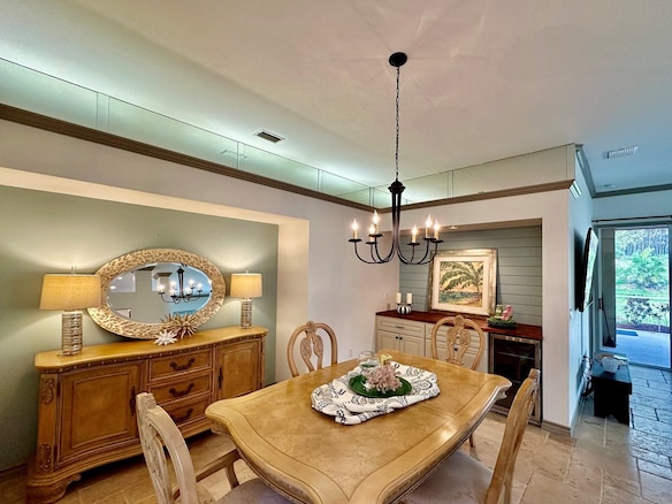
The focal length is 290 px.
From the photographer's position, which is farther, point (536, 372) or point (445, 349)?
point (445, 349)

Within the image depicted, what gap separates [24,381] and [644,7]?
481 centimetres

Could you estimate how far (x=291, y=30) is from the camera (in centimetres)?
183

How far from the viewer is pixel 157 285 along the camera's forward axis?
121 inches

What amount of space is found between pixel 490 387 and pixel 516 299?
2301mm

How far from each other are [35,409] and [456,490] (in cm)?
322

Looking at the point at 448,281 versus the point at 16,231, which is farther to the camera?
the point at 448,281

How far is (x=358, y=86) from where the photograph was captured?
2349 mm

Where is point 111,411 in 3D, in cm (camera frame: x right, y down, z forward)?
(-175, 125, 236)

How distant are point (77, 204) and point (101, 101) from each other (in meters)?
0.90

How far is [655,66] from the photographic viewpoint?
193cm

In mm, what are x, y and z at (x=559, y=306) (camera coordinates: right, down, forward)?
(2326, 570, 2935)

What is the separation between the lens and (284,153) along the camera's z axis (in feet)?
11.9

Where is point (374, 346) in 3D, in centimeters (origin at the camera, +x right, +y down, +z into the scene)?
(63, 153, 465)

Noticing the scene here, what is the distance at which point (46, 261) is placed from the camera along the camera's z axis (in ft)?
8.39

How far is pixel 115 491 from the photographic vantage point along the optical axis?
221cm

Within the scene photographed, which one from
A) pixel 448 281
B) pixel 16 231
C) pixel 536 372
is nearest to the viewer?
pixel 536 372

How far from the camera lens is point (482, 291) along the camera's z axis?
408 centimetres

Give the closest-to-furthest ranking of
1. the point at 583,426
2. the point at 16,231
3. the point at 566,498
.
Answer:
the point at 566,498
the point at 16,231
the point at 583,426

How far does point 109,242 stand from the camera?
9.34 feet

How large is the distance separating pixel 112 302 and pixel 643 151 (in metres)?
5.90

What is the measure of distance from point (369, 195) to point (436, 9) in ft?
9.84
